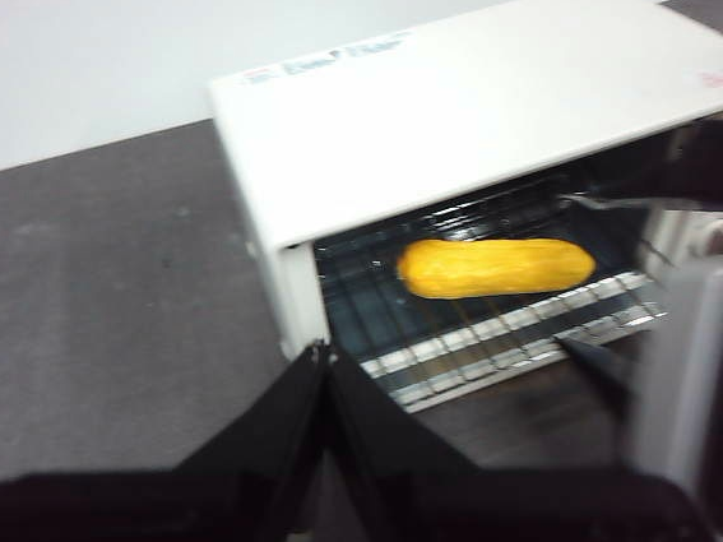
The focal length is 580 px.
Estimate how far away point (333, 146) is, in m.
0.362
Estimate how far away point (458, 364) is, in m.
0.433
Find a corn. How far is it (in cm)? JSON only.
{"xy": [496, 267], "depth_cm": 39.1}
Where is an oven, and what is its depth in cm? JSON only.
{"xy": [455, 101], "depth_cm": 38.0}
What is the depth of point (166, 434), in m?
0.458
